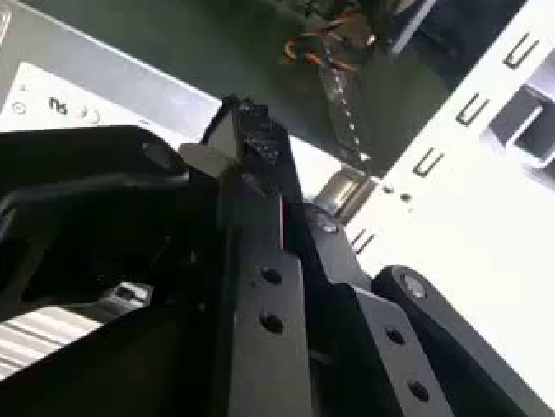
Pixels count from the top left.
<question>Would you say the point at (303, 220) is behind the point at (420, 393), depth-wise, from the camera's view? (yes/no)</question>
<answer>yes</answer>
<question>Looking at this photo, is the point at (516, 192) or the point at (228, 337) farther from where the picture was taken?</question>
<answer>point at (516, 192)</answer>
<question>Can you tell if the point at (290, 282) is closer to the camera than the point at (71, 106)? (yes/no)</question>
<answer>yes</answer>
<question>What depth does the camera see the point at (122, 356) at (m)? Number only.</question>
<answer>0.076</answer>
